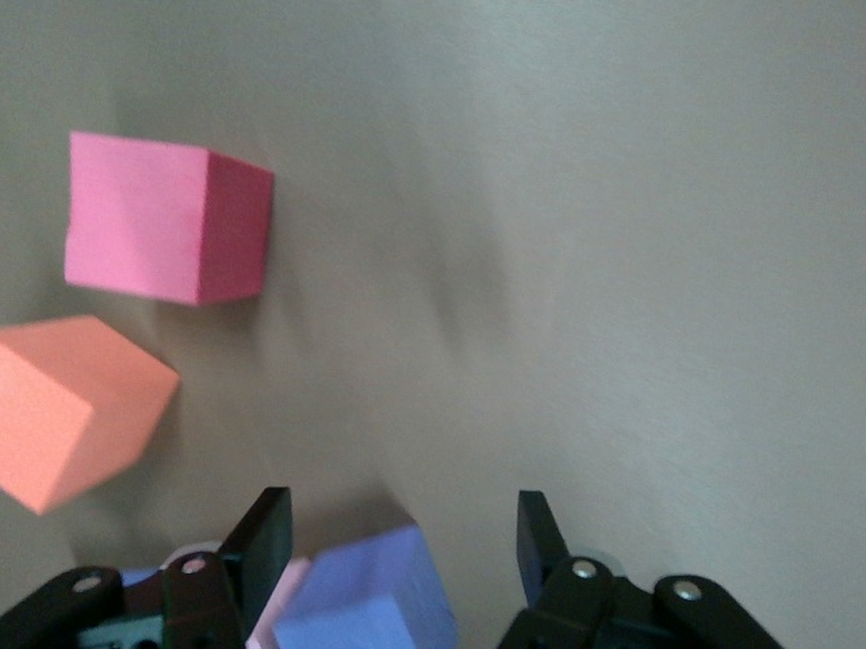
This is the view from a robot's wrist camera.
Query: Quick one: lateral offset from the jaws to the red-pink cube at (164,223) (cm)? A rough figure will do. Just the number. Positive means right.
Result: -10
Query: Which direction and how far sideways to align the fingertips with the loose orange cube at (75,407) (cm)? A rough figure will do. Just the number. Positive means right.
Result: -14
Query: in gripper frame, up/down to the red-pink cube at (164,223) (cm)? A rough figure will do. Just the number. Use signs: + is down.
Result: -10
Query: Estimate how far from the lens the red-pink cube at (164,223) is. Use cm. A rough figure will do. Just the number.
Result: 20
Query: Estimate how far from the lens the loose orange cube at (75,407) is. Use cm. A rough figure will do. Just the number.
Result: 22
